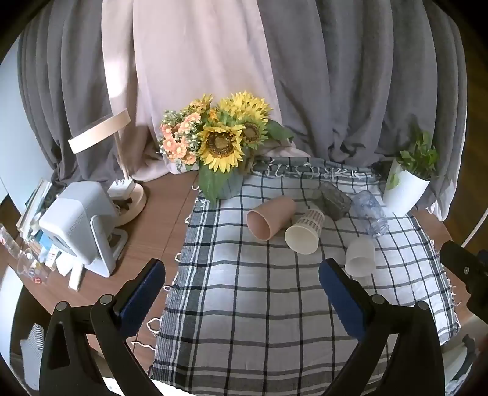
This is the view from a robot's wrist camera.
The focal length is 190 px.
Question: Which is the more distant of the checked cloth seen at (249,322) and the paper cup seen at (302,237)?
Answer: The paper cup.

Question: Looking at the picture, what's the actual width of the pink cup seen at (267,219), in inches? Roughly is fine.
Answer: Approximately 3in.

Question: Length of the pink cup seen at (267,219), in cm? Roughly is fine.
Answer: Approximately 12cm.

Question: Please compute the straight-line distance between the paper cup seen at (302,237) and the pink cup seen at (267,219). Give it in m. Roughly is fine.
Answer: Approximately 0.08m.

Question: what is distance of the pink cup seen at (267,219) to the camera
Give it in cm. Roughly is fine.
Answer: Approximately 37cm.

